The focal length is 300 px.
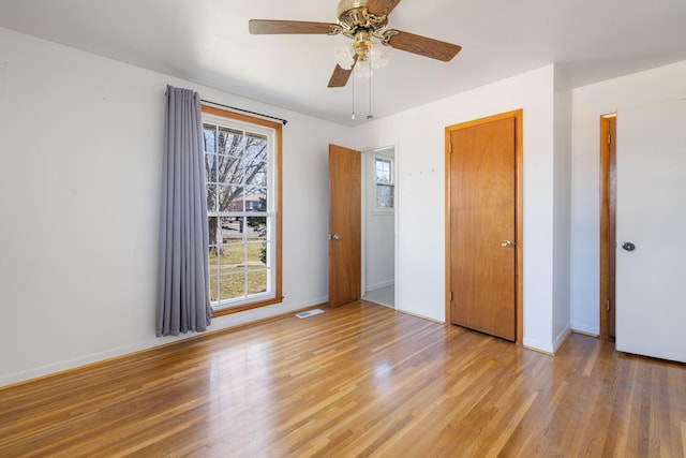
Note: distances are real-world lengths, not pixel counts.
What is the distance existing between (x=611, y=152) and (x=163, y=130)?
4.30 meters

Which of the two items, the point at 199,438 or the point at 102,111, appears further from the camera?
the point at 102,111

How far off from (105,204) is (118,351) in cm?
128

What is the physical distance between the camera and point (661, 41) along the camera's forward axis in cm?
226

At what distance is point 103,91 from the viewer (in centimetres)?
254

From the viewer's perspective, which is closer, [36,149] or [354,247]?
[36,149]

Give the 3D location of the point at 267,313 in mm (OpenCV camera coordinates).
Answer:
(-908, 1018, 3631)

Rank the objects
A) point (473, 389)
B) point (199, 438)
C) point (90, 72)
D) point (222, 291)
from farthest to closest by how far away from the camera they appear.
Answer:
point (222, 291), point (90, 72), point (473, 389), point (199, 438)

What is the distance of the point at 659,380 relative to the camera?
2.19m

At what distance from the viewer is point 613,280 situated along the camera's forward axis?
9.73ft

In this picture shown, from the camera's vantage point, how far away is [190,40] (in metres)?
2.28

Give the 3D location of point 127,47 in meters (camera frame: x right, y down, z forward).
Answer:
(-1.72, -1.44, 2.40)

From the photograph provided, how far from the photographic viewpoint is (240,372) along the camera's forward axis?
2.35m

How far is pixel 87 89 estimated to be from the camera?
97.3 inches

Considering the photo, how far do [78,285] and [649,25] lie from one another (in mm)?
4644

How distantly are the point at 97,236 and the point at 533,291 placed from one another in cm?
385

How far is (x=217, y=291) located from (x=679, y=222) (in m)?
4.23

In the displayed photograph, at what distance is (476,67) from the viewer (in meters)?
2.67

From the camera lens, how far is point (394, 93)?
10.7ft

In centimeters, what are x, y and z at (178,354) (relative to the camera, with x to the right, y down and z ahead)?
(-146, 112, 269)

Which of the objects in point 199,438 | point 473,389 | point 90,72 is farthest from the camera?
point 90,72

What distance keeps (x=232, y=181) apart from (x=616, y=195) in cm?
374
